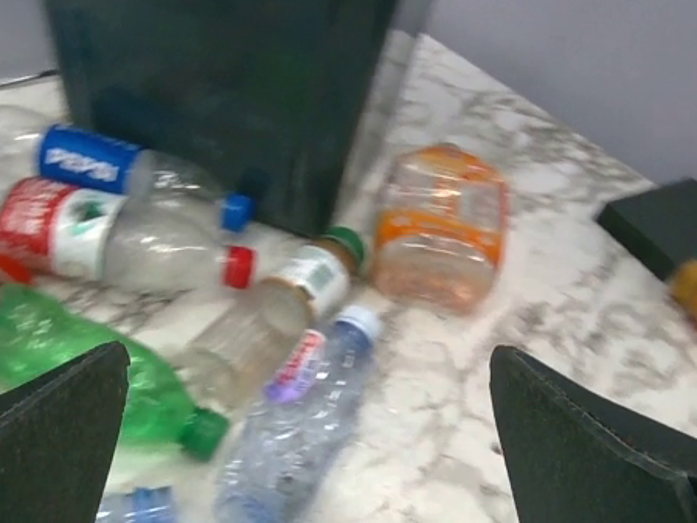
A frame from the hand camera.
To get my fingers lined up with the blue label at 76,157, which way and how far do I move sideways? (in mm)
From here, 196 millimetres left.
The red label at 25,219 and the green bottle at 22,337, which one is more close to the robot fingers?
the green bottle
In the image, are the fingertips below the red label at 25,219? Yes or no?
Yes.
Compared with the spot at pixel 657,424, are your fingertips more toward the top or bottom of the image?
The fingertips are closer to the top edge than the spot at pixel 657,424.
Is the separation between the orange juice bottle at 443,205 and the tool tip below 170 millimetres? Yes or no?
No
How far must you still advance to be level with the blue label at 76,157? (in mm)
298 millimetres along the approach axis.
